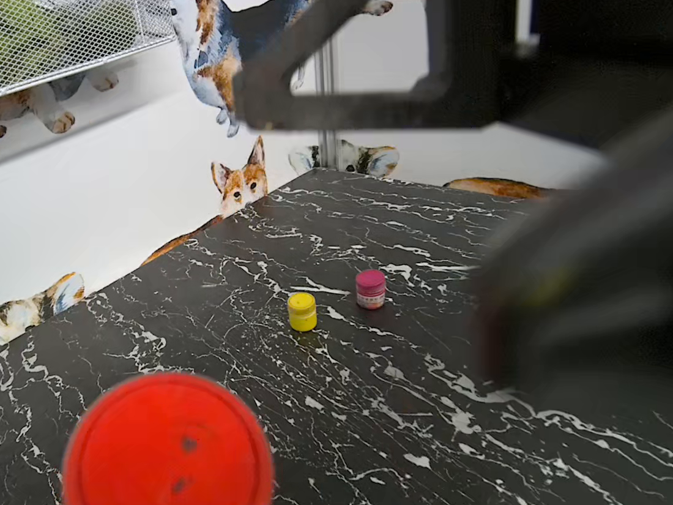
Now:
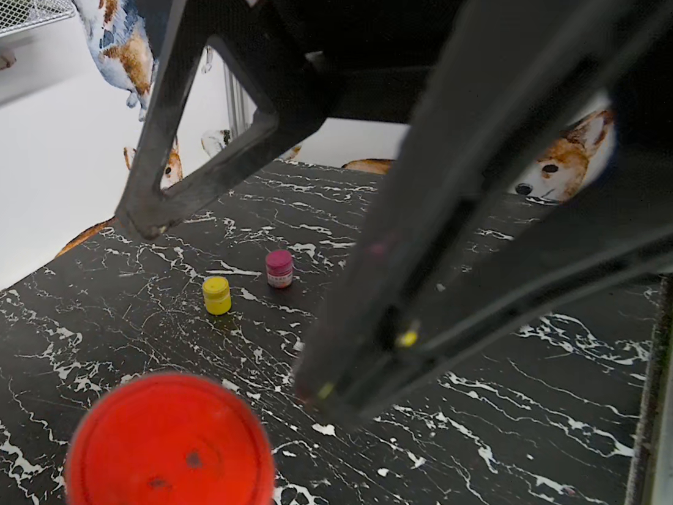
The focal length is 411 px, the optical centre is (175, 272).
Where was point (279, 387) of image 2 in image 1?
[368, 411]
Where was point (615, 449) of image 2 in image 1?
out of view
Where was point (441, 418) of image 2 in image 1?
[560, 465]
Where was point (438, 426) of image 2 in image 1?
[556, 473]
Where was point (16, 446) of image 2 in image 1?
hidden
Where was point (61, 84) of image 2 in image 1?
[157, 103]
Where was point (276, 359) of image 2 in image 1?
[365, 382]
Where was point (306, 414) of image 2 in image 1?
[398, 442]
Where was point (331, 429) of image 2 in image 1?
[425, 461]
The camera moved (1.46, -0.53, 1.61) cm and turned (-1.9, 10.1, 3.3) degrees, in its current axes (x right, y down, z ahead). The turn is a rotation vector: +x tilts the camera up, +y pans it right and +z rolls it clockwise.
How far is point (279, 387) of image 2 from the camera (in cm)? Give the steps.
In image 1: (368, 411)
Lens distortion: small, but non-square pixels can throw off triangulation
Estimated depth ≈ 41.5 cm
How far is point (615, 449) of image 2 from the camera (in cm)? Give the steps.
In image 1: out of view, so can't triangulate
Estimated depth ≈ 31.5 cm
